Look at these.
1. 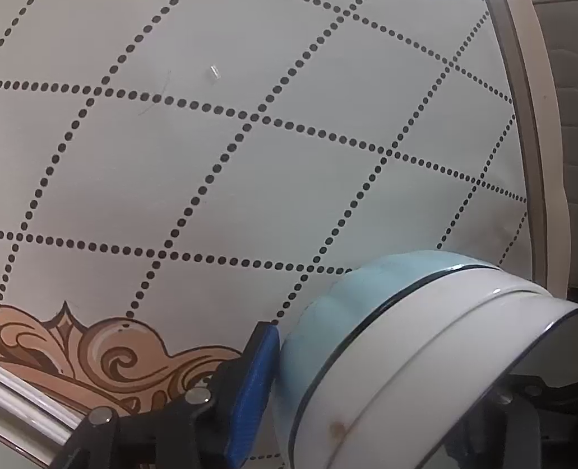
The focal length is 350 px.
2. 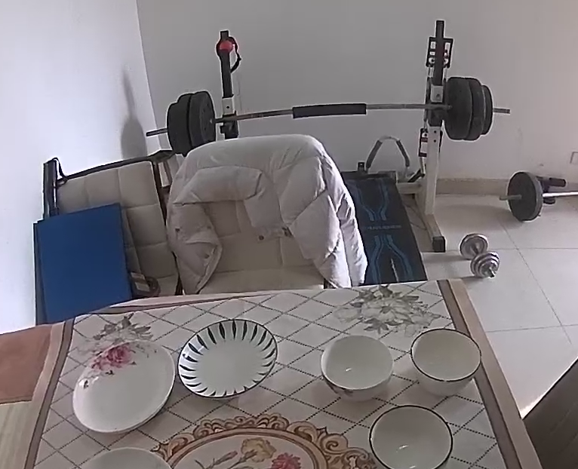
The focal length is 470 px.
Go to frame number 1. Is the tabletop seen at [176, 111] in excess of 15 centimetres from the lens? no
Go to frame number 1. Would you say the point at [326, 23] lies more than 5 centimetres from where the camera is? yes
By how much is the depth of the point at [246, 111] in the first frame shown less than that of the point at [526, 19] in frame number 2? 183.6 centimetres
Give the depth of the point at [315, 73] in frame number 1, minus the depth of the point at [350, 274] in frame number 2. -142.5 centimetres
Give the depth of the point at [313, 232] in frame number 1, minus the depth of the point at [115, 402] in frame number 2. -60.1 centimetres
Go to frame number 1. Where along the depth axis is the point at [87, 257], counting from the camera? 10.9 centimetres
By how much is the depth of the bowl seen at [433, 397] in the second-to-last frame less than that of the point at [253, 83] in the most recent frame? 222.4 centimetres
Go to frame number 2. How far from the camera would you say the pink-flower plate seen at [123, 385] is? 76.6 centimetres
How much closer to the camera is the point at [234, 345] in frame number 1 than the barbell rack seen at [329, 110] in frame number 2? 187.6 centimetres
